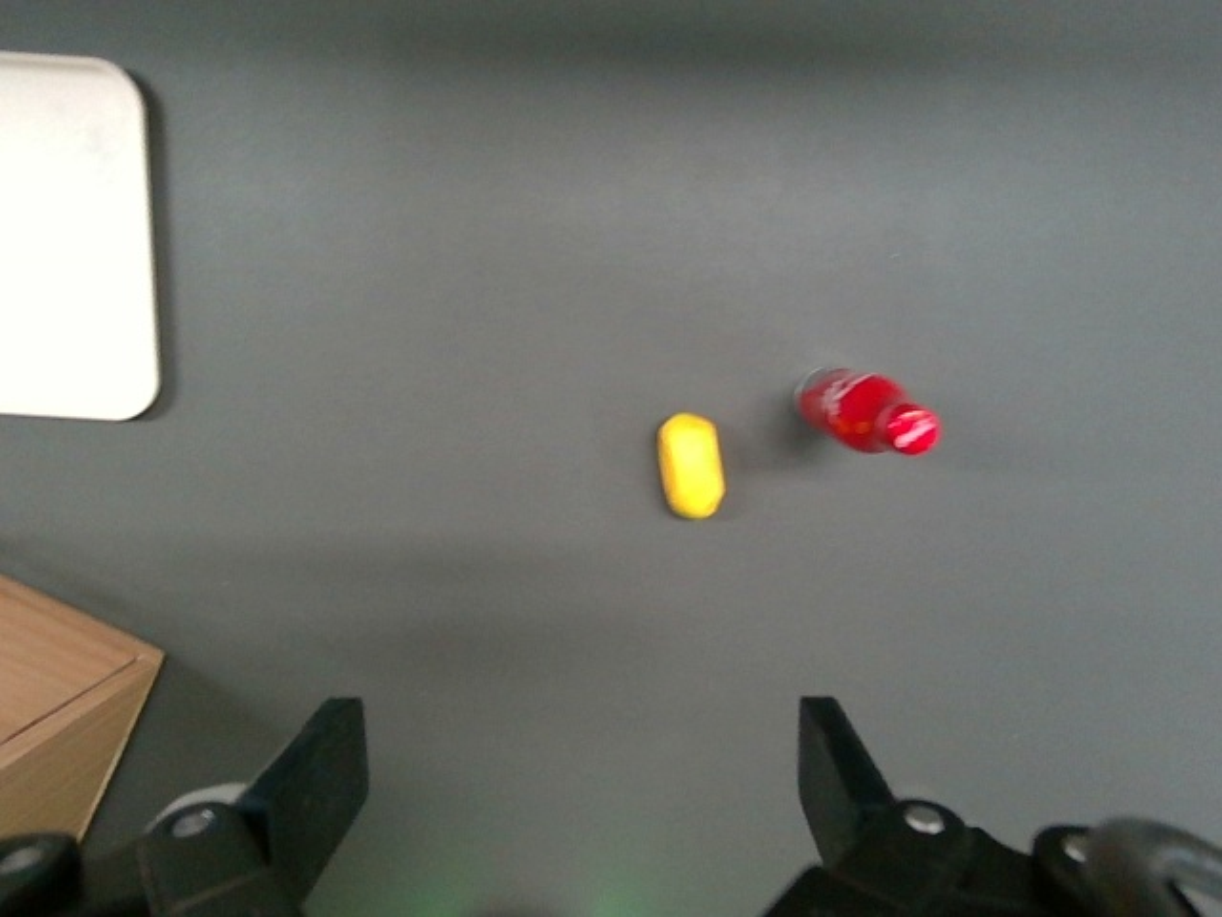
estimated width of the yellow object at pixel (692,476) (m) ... 0.044
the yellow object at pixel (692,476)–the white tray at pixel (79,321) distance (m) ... 0.496
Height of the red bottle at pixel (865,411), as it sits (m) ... 0.183
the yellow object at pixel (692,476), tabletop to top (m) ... 0.046
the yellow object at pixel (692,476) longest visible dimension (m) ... 0.081
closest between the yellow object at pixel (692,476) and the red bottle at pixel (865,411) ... red bottle
